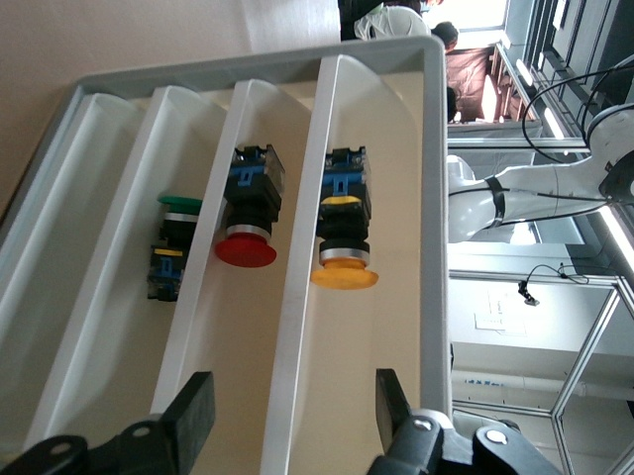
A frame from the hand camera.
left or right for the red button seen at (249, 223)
Left
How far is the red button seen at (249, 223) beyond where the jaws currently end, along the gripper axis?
83mm
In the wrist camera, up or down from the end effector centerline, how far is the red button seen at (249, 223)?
Up: 67mm
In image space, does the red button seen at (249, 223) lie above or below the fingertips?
Above
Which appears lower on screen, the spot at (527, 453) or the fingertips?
The spot at (527, 453)
